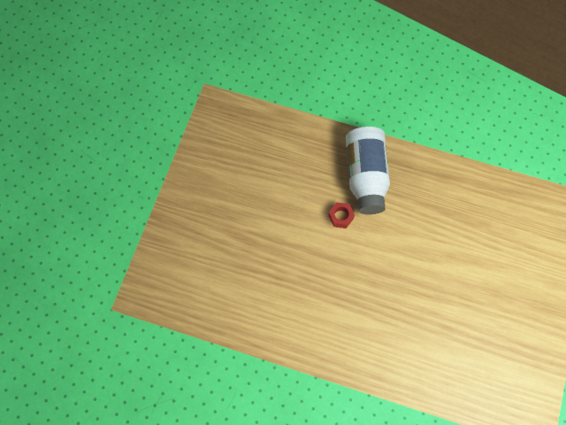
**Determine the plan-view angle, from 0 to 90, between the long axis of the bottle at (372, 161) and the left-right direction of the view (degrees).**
88°

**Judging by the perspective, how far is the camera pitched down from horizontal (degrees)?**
70°

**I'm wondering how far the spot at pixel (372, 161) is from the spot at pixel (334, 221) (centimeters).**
8.0 cm

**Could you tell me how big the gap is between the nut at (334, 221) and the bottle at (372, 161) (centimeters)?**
0.6 cm

